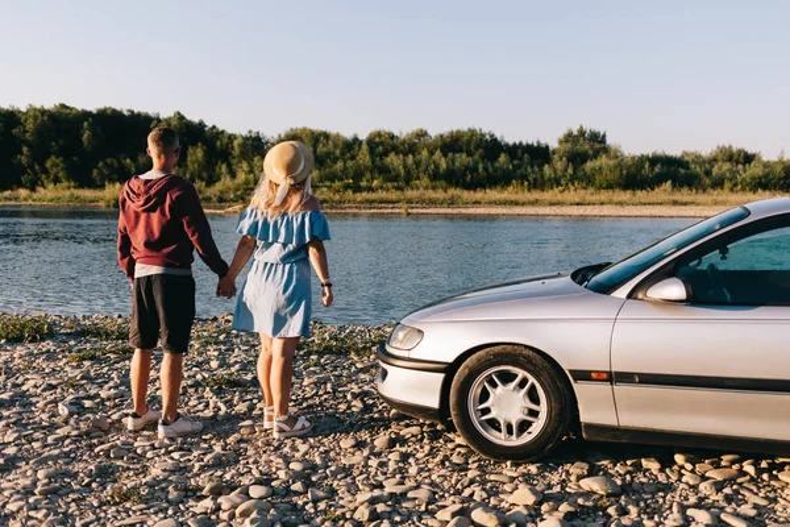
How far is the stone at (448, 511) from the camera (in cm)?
388.3
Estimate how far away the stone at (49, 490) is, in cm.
422.7
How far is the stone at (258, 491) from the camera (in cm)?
416.8
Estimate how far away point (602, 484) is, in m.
4.203
